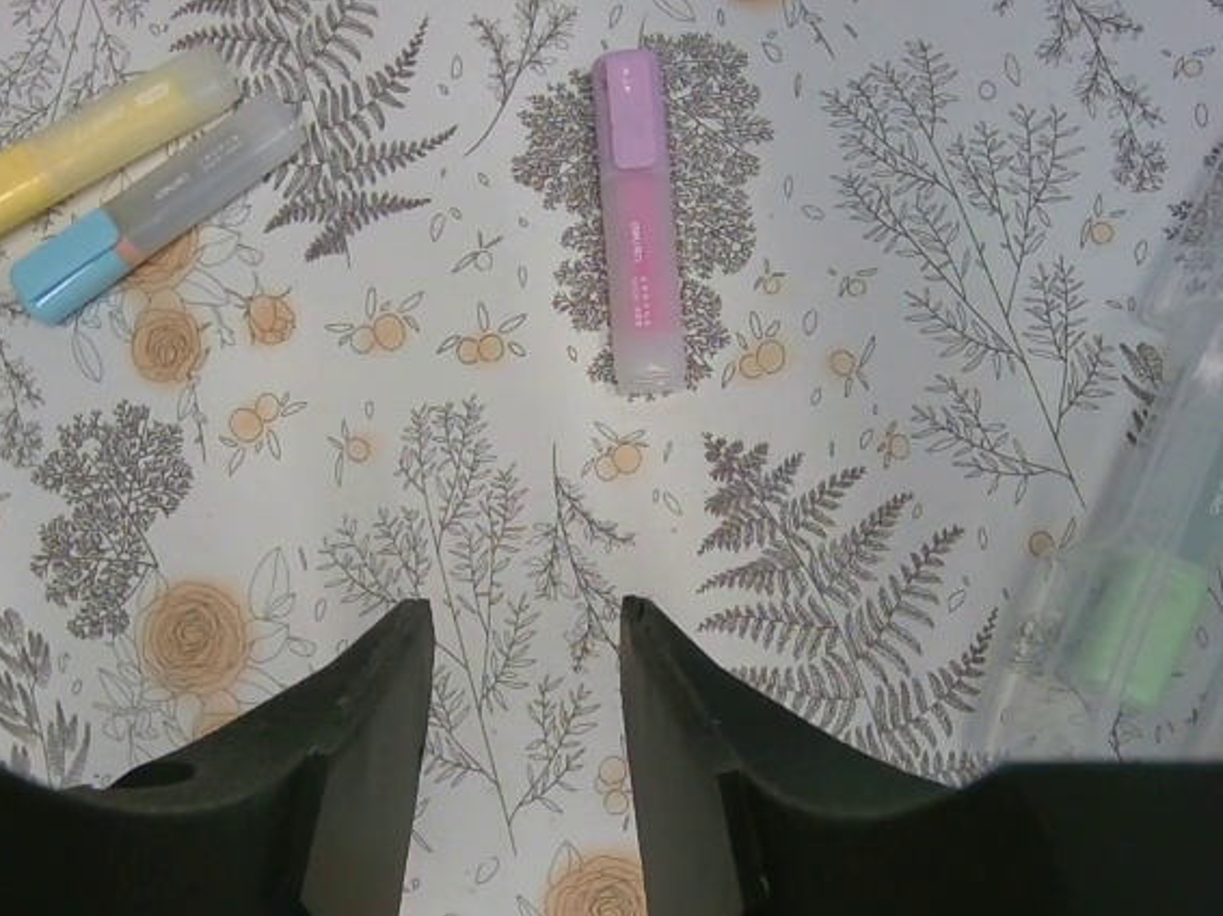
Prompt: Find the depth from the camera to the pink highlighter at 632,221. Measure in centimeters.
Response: 28cm.

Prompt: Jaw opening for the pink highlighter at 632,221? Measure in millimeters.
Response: 23mm.

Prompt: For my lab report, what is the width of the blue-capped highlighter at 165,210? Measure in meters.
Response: 0.02m.

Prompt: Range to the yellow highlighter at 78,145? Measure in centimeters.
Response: 30cm.

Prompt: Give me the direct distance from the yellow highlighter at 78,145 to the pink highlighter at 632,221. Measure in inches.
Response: 8in.

